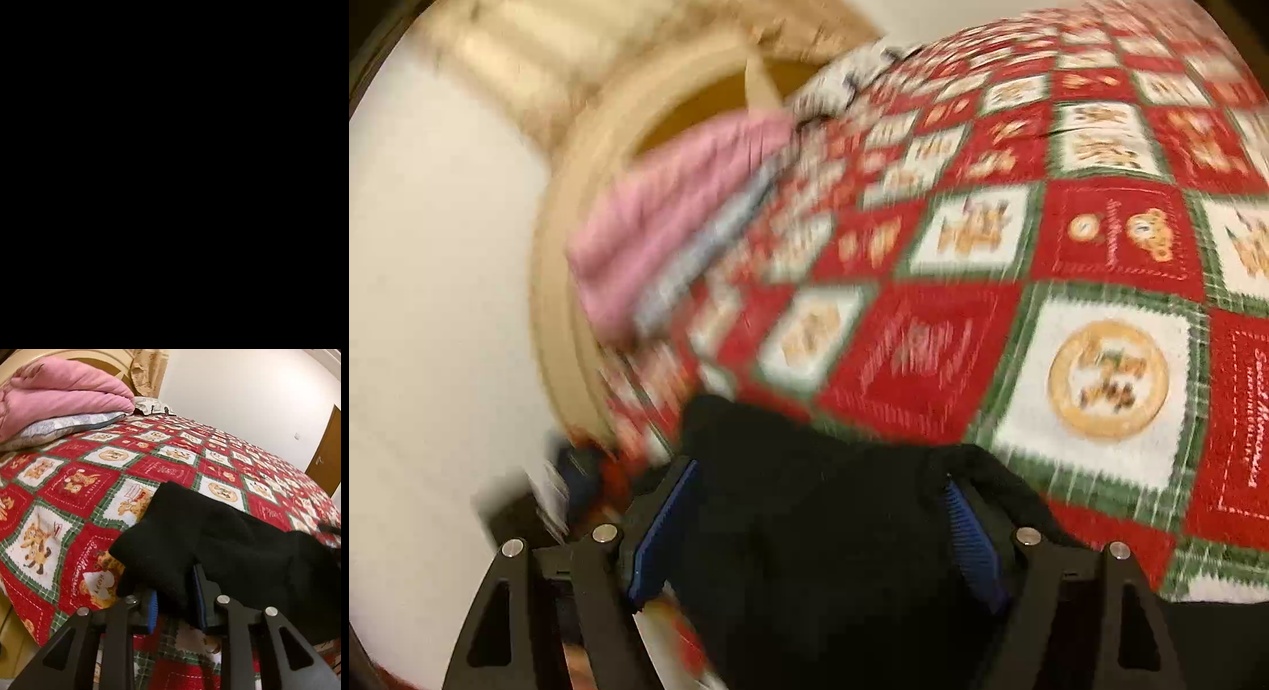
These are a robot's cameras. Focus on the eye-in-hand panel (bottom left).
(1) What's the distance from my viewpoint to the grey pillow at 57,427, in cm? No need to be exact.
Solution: From the lens, the grey pillow at 57,427 is about 25cm away.
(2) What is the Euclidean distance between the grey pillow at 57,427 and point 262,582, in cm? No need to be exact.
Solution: As the crow flies, the grey pillow at 57,427 to point 262,582 is 44cm.
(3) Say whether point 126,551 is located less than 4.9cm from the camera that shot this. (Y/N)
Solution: N.
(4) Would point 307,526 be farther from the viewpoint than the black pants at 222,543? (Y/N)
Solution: Y.
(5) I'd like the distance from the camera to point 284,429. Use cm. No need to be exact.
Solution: The z-distance from the camera to point 284,429 is 159cm.
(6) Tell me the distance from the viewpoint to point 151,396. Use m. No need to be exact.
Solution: In camera coordinates, point 151,396 has a depth of 1.24m.
